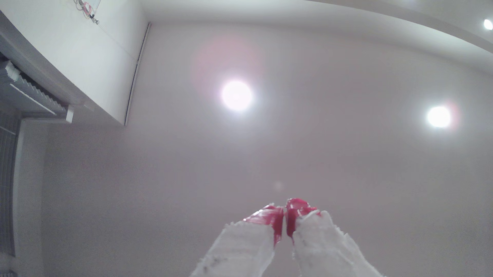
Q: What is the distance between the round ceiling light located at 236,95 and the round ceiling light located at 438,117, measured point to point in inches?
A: Approx. 47.0 in.
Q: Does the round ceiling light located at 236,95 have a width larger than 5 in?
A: Yes.
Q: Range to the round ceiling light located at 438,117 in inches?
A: Approx. 63.6 in.
